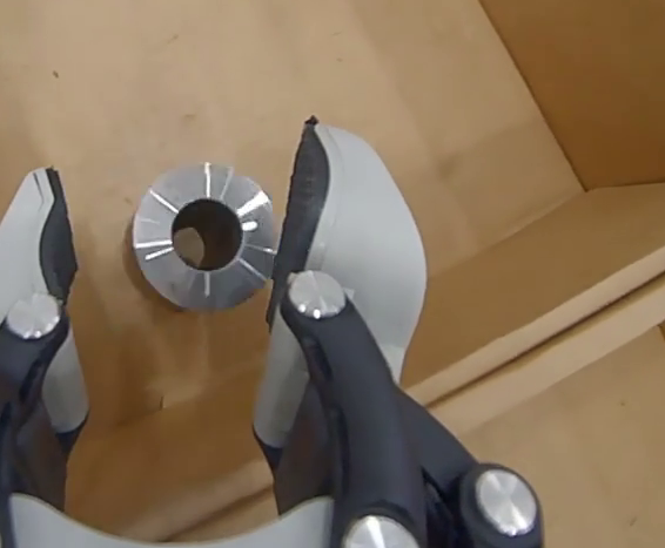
> Which is more close to camera, pixel (645,275) or pixel (135,373)?
1) pixel (135,373) 2) pixel (645,275)
2
> How far into the scene is pixel (662,498), counting from the camera?
1) 231mm 2) 125mm 3) 426mm
1
> need distance pixel (645,275) to pixel (175,288)
1) 68mm 2) 117mm 3) 39mm
2
> Would pixel (472,42) be farther from the viewpoint than pixel (364,399)?
1) No 2) Yes
2
> Pixel (335,278) is how far from the camera?
1) 171mm 2) 101mm
2
